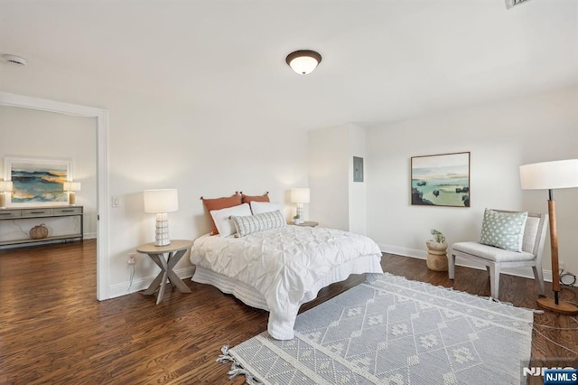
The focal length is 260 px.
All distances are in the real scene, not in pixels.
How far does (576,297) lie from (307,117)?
4102 millimetres

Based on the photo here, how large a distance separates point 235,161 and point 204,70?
166cm

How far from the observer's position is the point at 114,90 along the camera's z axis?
3037mm

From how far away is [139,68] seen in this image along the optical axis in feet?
8.70

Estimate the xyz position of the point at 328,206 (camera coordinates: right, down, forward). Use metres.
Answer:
(0.78, 0.28, 5.09)

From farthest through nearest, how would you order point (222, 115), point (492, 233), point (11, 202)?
point (11, 202), point (222, 115), point (492, 233)

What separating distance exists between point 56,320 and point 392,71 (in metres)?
4.18

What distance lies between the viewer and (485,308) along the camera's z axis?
255 centimetres

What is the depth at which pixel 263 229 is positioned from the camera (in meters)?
3.49

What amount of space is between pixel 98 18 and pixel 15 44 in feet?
3.22

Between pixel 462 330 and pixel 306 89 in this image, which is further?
pixel 306 89

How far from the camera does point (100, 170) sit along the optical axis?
291cm

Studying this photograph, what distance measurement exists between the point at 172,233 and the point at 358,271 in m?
2.45

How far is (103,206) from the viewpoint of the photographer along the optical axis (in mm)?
2938

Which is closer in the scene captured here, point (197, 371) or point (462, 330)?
point (197, 371)

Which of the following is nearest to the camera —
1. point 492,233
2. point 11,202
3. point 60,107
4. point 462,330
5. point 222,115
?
point 462,330

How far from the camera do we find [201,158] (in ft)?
12.5

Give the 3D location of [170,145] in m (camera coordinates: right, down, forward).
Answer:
(-1.60, -0.63, 3.48)

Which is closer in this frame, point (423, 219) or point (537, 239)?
point (537, 239)

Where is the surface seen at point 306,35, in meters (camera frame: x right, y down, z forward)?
(0.15, -1.29, 2.12)

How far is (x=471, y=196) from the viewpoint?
3939 mm

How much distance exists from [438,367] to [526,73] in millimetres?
3136

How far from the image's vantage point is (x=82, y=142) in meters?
6.41
